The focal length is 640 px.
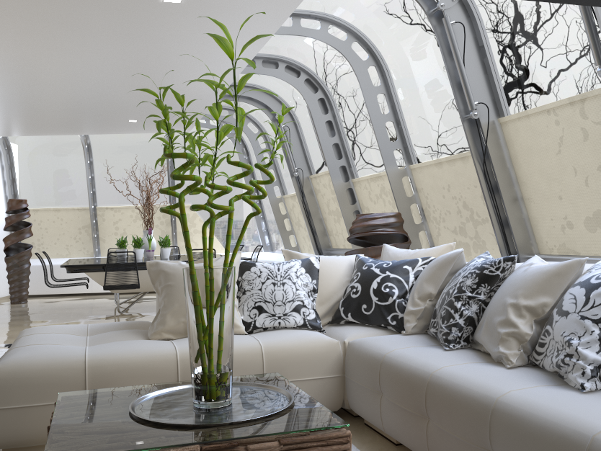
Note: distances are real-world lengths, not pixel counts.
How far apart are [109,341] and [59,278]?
9208 mm

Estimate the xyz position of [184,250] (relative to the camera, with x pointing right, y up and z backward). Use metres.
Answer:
(-2.33, -0.50, -12.82)

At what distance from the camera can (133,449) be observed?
192 centimetres

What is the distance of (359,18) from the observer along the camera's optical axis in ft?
20.3

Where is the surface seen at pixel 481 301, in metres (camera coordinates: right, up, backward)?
(0.86, -0.36, -3.09)

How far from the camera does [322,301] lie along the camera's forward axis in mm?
4078

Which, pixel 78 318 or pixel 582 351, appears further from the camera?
pixel 78 318

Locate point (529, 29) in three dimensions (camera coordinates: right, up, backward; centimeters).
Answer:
(161, 138, -454)

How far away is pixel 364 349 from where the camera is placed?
3388mm

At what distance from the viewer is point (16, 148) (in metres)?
12.1

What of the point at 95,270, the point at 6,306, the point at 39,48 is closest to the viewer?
the point at 39,48

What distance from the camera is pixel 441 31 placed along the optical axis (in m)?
5.04

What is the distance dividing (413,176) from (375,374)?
12.1ft

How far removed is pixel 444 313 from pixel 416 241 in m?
3.50

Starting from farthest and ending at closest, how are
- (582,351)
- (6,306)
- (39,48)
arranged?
1. (6,306)
2. (39,48)
3. (582,351)

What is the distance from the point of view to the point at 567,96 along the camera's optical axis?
4408 millimetres

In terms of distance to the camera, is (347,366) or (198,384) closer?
(198,384)

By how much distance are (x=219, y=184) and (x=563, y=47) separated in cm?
894

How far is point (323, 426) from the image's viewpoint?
211cm

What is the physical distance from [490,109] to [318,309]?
2231 mm

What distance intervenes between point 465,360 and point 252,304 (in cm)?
144

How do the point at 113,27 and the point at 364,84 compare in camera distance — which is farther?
the point at 364,84

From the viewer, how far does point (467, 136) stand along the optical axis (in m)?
5.09
